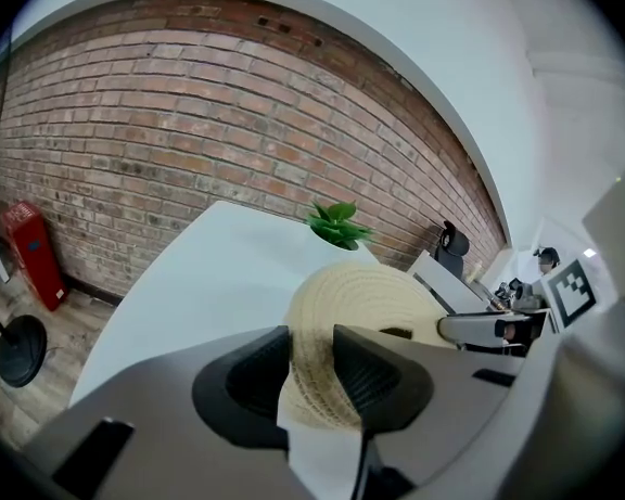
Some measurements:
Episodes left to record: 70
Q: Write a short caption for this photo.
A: Gripper holding a straw-coloured woven item
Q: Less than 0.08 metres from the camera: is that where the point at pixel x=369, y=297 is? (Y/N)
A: N
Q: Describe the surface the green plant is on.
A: The plant is on a smooth white table.
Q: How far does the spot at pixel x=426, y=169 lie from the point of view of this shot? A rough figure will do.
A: Somewhere near 0.64 metres.
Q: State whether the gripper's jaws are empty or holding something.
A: The jaws are holding the edge of a pale, woven-looking item.
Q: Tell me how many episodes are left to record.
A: 70 episodes
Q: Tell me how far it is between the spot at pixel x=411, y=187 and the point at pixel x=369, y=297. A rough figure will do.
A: I get 0.76 metres.
